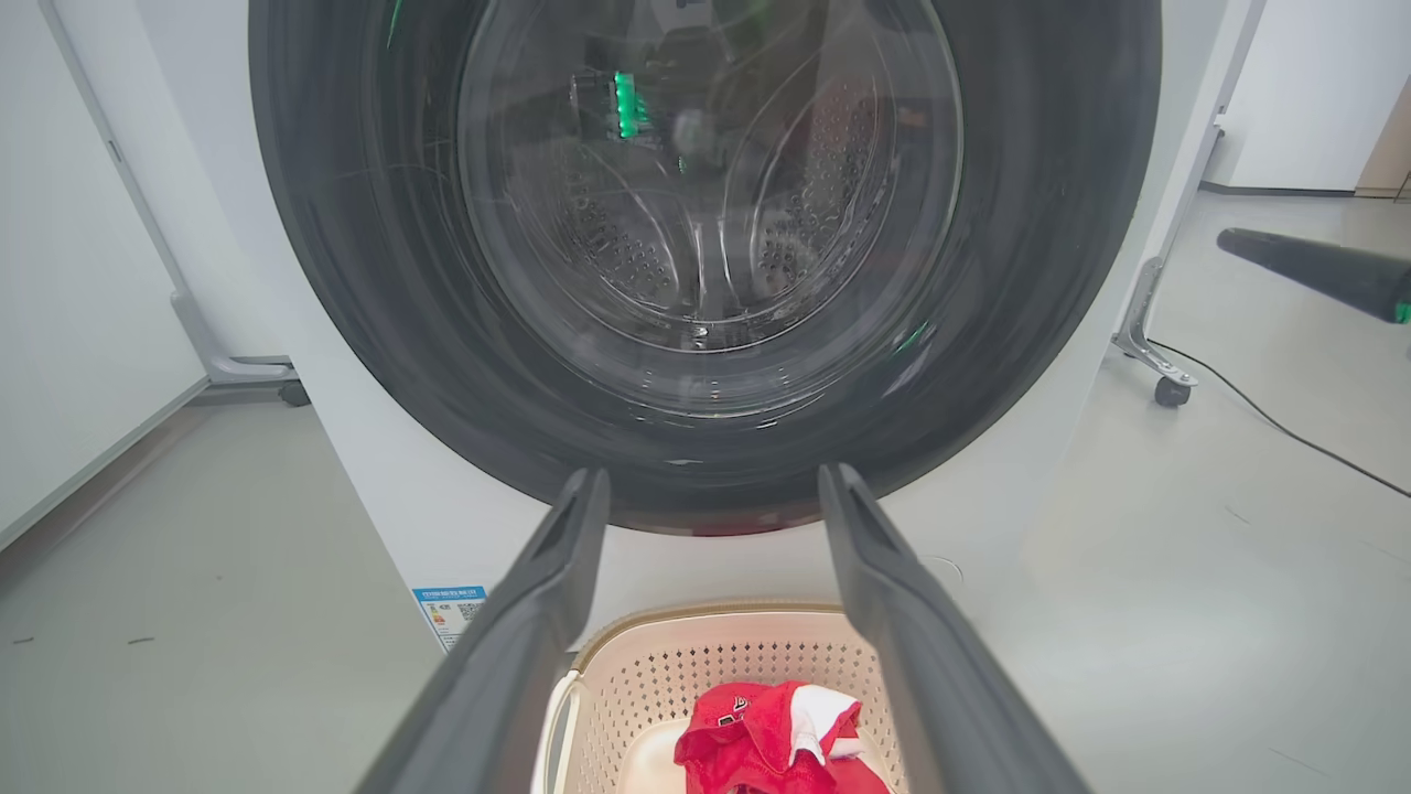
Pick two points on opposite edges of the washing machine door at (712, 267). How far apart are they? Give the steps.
Physical span ≈ 44.8 cm
Opposite edges: (301, 267), (1108, 267)
Span in the image = 1108 - 301 = 807 px
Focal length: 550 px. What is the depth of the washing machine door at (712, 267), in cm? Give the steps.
Distance from the camera = focal length · physical span / span in the image = 550 · 44.8 / 807 = 30.5 cm
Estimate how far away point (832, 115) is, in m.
0.325
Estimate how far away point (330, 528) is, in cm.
69.6
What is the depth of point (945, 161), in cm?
31.7
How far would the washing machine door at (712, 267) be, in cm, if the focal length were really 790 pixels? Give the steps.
Distance from the camera = focal length · physical span / span in the image = 790 · 44.8 / 807 = 43.9 cm
